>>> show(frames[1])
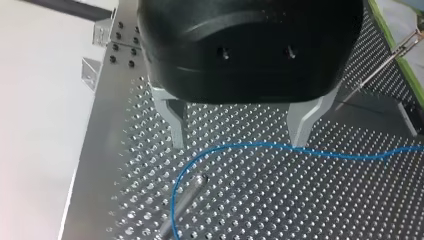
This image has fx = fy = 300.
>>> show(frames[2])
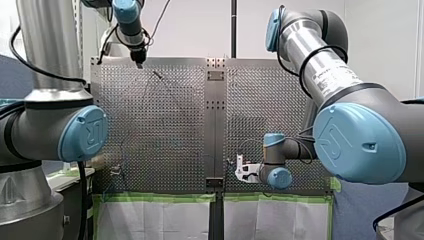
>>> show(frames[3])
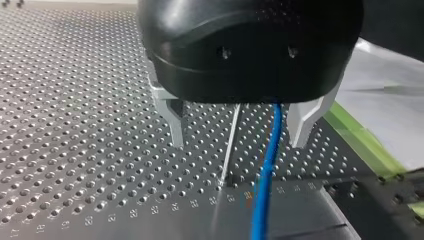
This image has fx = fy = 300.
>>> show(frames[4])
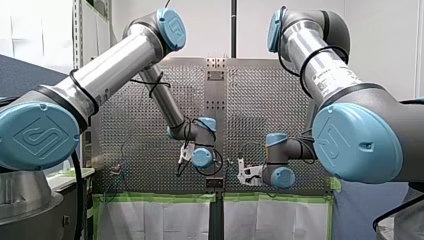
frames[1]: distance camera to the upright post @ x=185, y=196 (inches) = 11.2
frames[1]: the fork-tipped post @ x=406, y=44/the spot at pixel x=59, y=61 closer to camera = spot at pixel x=59, y=61
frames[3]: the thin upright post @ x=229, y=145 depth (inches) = 12.0
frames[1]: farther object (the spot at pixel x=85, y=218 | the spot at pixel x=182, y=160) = spot at pixel x=182, y=160
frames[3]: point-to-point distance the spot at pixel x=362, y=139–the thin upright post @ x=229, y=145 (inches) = 9.4
